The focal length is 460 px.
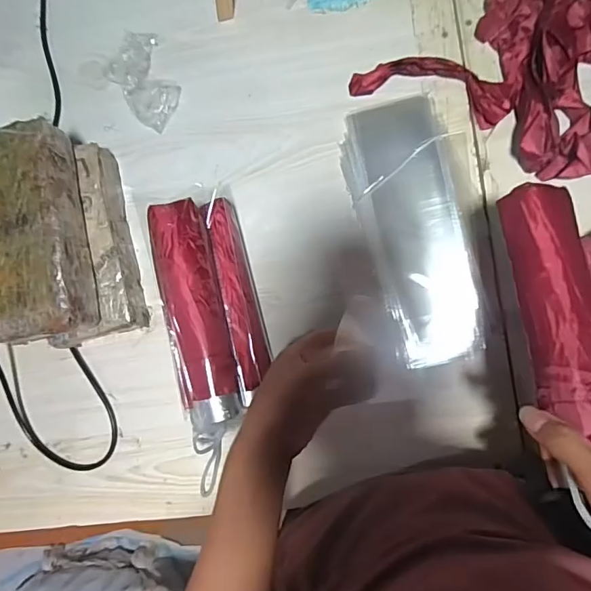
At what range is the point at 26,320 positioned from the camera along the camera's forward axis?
47.6 centimetres

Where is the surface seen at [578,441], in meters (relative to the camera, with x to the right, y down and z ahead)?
(0.190, 0.098, 0.305)

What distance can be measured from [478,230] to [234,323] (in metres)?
0.295

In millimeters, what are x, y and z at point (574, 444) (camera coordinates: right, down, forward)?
(187, 100, 306)

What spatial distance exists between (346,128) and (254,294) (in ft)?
0.740

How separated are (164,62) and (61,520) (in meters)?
0.587

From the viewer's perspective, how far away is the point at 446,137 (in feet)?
1.726

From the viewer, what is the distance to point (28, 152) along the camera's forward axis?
0.481 m

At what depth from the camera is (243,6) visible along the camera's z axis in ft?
1.847

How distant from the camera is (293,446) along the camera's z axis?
1.324ft

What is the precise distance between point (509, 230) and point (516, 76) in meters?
0.233

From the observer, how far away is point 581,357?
33.0 cm

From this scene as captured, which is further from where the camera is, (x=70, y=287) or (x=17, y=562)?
(x=17, y=562)

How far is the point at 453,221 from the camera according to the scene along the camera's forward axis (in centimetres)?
51.5

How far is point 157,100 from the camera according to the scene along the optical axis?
1.847 feet

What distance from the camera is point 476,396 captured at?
51.1 cm

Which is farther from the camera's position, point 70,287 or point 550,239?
point 70,287

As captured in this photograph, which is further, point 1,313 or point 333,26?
point 333,26

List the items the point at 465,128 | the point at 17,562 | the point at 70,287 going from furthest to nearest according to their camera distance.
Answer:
the point at 17,562
the point at 465,128
the point at 70,287

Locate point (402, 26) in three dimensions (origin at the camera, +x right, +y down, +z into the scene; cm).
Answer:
(12.6, -31.7, 53.6)

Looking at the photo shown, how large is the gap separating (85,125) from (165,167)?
0.403 feet

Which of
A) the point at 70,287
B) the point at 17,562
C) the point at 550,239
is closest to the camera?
the point at 550,239

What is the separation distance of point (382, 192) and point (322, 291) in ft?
0.440
